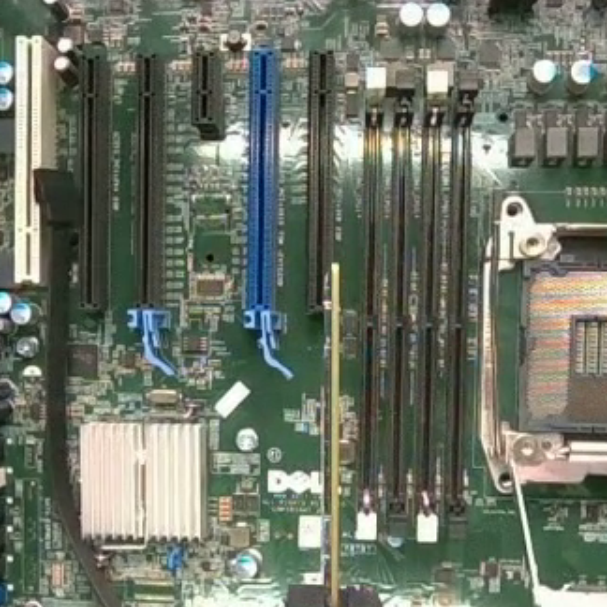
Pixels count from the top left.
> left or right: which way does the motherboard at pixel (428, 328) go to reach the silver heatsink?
Left
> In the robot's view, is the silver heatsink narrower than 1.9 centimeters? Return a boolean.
False
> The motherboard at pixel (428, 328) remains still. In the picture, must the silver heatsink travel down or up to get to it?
Up
